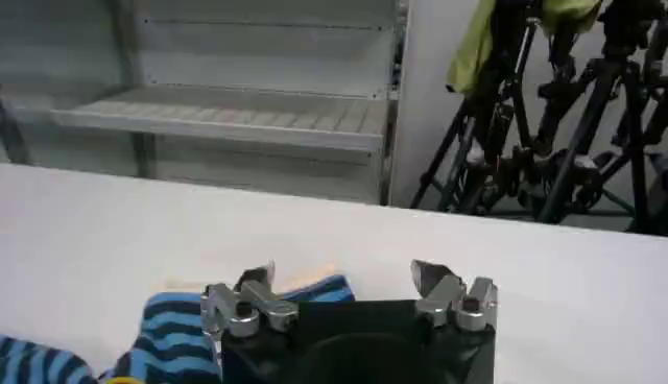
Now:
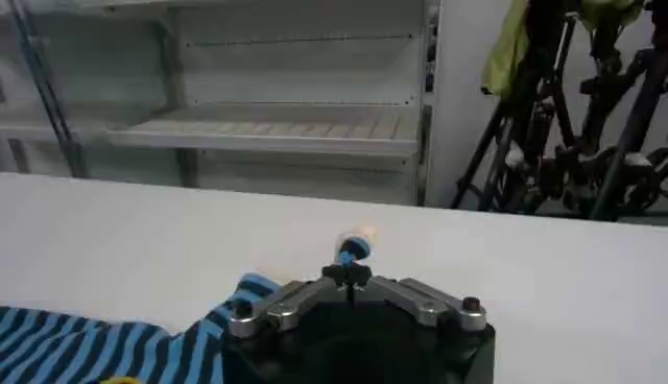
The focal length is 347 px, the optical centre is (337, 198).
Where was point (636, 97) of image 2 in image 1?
[586, 103]
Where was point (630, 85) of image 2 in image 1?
[582, 91]
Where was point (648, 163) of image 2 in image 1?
[594, 165]
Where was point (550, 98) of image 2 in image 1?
[510, 100]
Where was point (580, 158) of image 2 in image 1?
[535, 158]
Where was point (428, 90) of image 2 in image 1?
[395, 84]
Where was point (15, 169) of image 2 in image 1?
out of view
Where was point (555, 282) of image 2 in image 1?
[507, 285]
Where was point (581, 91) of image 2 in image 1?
[539, 94]
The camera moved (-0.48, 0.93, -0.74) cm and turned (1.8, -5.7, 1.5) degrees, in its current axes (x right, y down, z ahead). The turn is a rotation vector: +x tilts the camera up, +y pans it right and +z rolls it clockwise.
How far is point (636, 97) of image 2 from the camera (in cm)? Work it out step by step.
Same point in image 1: (586, 103)
Lens distortion: small
Without the rotation = (586, 103) rotated by (-1.8, 5.7, -1.5) degrees = (637, 100)
Parallax in y = 100 − 97 = 3 px, too small to triangulate
Depth by eye ≈ 81.2 cm
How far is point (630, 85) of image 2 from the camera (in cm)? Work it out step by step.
Same point in image 1: (582, 91)
Lens distortion: small
Without the rotation = (582, 91) rotated by (-1.8, 5.7, -1.5) degrees = (632, 88)
Parallax in y = 88 − 85 = 3 px, too small to triangulate
Depth by eye ≈ 75.5 cm
